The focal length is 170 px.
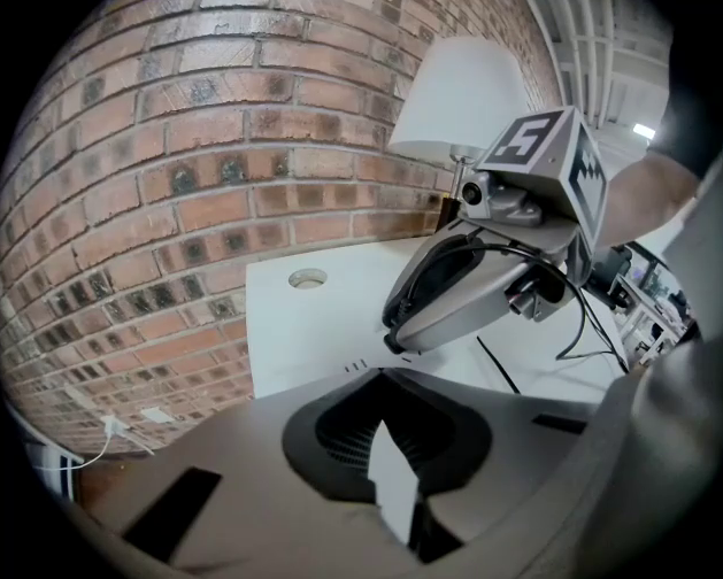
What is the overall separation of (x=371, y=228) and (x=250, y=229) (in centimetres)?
24.7

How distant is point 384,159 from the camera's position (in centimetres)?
29.9

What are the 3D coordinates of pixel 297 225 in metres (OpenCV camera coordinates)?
(-0.117, -0.114, 0.294)

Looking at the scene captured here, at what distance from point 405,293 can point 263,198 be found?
0.871 feet

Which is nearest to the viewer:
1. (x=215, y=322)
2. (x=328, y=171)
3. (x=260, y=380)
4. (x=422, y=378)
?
(x=422, y=378)

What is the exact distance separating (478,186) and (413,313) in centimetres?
9.9

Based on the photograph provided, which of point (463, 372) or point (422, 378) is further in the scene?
point (463, 372)

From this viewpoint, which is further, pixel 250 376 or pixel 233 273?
pixel 250 376

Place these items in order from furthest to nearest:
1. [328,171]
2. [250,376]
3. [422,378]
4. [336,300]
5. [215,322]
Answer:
[250,376] > [215,322] > [328,171] > [336,300] > [422,378]

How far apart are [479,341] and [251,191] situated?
1.251ft

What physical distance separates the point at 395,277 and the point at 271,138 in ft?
0.967

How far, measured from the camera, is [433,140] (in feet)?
0.428

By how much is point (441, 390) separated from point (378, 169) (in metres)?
0.375

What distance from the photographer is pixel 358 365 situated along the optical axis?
0.496 ft

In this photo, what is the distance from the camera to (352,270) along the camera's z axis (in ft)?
0.944

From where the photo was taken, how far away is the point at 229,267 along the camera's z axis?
0.266 metres

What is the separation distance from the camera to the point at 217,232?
229 mm

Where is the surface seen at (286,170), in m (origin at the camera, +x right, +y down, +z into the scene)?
(-0.122, -0.188, 0.234)

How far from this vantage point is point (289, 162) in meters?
0.228

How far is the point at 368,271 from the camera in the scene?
0.945ft

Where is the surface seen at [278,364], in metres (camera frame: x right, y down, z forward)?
(-0.076, 0.068, 0.145)

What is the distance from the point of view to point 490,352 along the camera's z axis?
6.38 inches

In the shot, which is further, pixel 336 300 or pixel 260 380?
pixel 336 300
